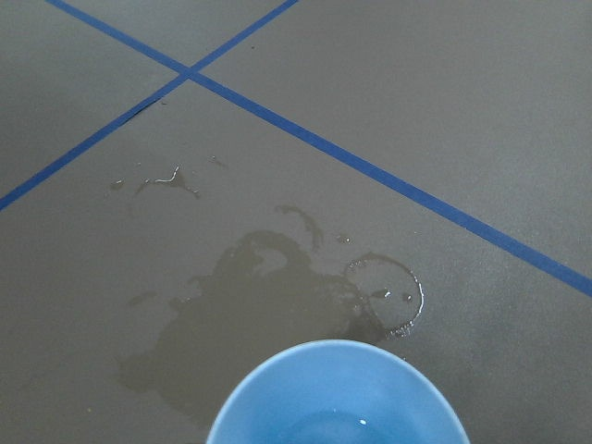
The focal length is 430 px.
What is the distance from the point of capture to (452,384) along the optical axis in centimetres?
20.9

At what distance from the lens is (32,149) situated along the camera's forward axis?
1.046 feet

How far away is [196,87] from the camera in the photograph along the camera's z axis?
13.65 inches

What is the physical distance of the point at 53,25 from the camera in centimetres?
41.2

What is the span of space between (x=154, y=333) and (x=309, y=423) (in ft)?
0.324

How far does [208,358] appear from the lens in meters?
0.223

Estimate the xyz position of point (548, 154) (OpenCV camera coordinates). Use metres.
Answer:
(0.169, -0.044, 0.285)

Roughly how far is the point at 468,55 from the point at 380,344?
0.254 m

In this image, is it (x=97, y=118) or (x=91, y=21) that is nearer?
(x=97, y=118)

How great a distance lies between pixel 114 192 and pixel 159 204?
0.116ft

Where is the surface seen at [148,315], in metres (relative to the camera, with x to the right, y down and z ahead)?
(-0.083, 0.053, 0.238)

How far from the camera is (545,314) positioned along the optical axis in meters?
0.225

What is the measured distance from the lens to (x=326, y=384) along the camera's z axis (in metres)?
0.165

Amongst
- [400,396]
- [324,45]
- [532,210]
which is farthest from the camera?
[324,45]

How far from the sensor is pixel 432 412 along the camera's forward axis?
0.143 m

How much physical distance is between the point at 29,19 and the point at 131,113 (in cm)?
19.8

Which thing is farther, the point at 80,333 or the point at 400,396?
the point at 80,333

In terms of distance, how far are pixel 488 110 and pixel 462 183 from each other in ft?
0.244

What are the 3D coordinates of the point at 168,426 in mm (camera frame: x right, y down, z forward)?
(-62, 100, 206)

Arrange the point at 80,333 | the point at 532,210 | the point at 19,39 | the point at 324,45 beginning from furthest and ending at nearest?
the point at 19,39, the point at 324,45, the point at 532,210, the point at 80,333

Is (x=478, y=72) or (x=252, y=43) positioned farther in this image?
(x=252, y=43)

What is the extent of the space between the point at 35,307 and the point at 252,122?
186 mm

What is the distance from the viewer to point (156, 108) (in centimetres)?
33.5
